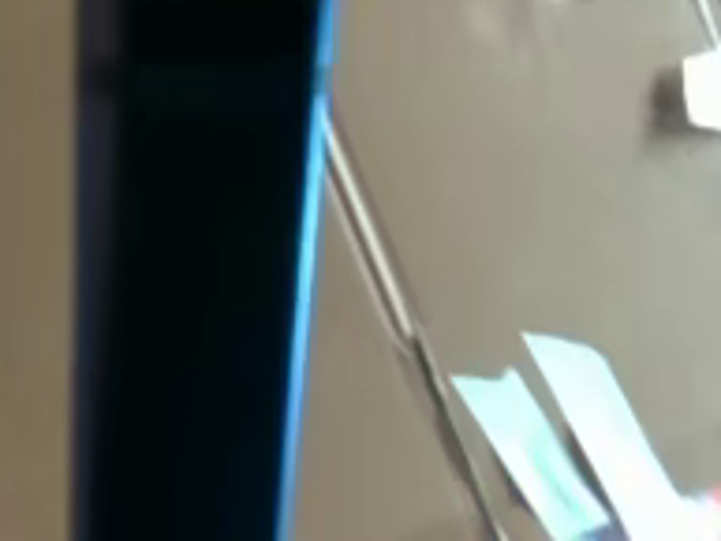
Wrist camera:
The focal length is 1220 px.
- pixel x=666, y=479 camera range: 1120 millimeters.
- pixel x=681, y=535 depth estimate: 1136 millimeters.
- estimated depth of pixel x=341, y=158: 1040 millimeters.
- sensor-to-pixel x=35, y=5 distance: 999 millimeters.
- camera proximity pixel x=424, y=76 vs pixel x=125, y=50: Pixel x=125, y=50.
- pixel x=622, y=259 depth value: 1074 millimeters.
